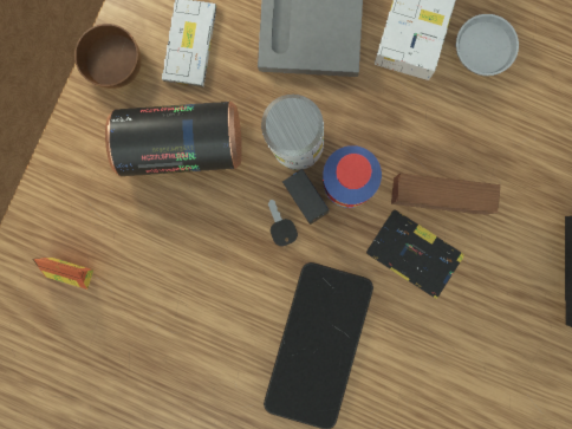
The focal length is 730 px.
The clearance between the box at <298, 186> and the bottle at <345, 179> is 0.3 in.
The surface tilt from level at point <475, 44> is 0°.
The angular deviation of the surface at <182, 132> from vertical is 89°.
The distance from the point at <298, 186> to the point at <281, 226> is 3.5 in.
